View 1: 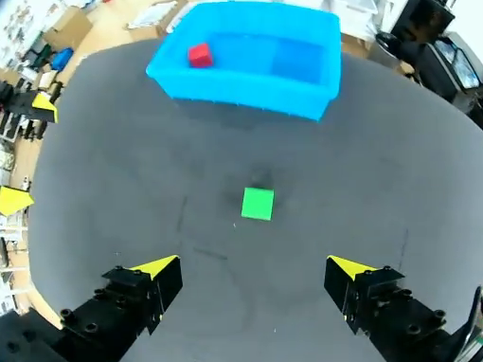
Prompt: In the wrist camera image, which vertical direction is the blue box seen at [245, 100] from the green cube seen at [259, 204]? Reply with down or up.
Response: up

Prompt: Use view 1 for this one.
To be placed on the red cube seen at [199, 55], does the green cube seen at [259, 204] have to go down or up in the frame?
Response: up

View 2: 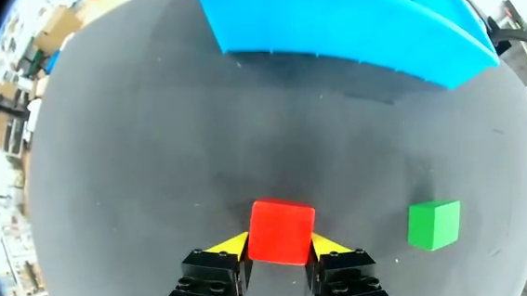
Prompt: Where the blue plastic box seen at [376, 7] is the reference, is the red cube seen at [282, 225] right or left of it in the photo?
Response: left

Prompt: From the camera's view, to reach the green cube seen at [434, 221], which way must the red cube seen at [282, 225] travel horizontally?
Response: right

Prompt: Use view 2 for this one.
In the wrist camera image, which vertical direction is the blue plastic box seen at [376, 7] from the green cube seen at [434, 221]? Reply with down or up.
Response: up

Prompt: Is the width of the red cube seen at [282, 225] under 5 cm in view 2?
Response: yes

